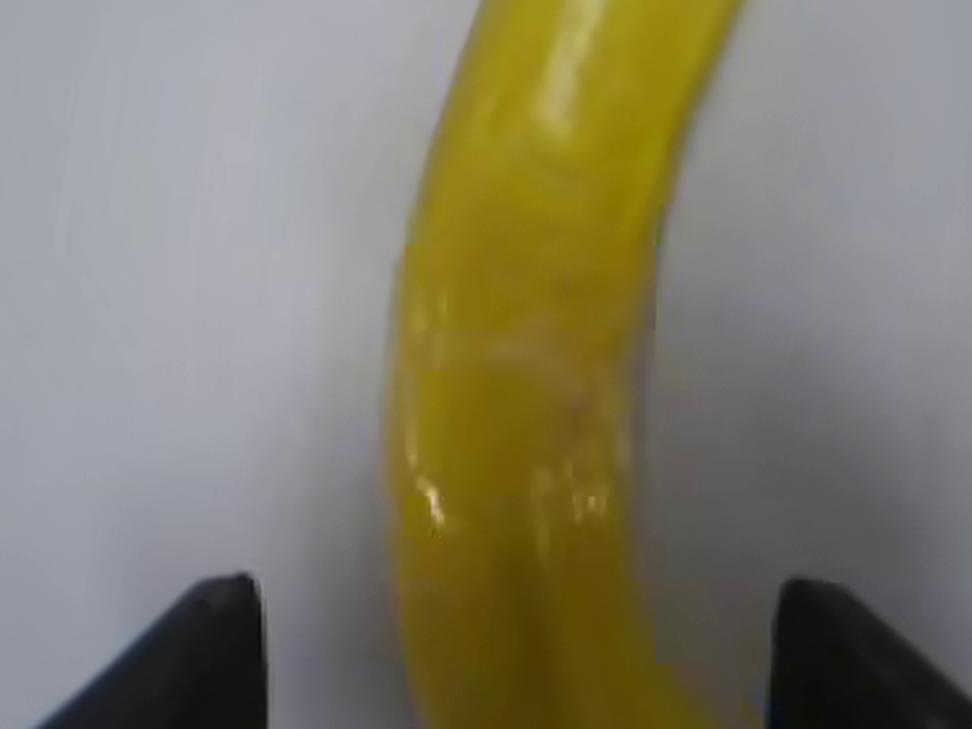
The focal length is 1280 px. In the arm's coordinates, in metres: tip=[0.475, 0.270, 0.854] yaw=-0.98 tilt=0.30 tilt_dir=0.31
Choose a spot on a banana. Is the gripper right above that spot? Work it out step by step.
Banana: pixel (555, 398)
Spot straight below the gripper: (480, 555)
Offset right in the image: about 0.009 m
Offset up in the image: about 0.019 m
Image right, in the arm's axes = (cos(yaw), sin(yaw)) = (cos(-0.98), sin(-0.98)) = (0.557, -0.830)
Image up, in the arm's axes = (-sin(yaw), cos(yaw)) = (0.830, 0.557)
Move = offset right * image right + offset up * image up = 0.009 * (0.557, -0.830) + 0.019 * (0.830, 0.557) = (0.021, 0.003) m
Target = tip + move = (0.475, 0.270) + (0.021, 0.003) = (0.496, 0.273) m
Length of the move = sqrt(0.021^2 + 0.003^2) = 0.021 m
Lined up (within 0.02 m)? 0.021 >= 0.02, so no
